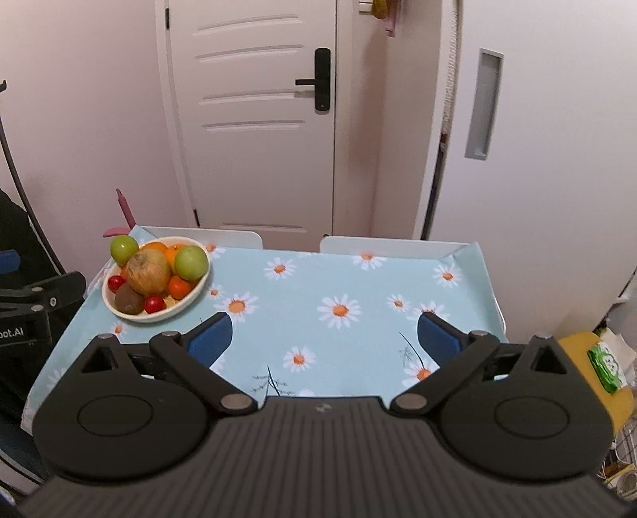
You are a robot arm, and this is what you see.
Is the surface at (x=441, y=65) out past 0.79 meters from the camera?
No
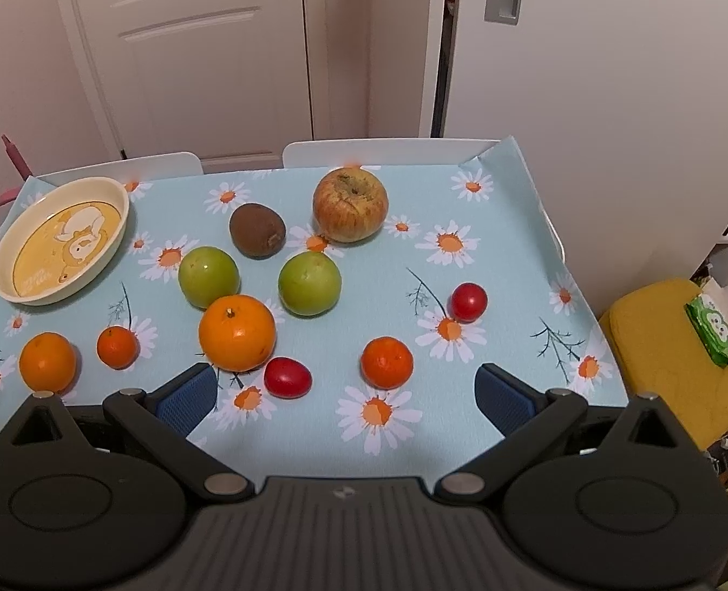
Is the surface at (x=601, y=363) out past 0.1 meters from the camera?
Yes
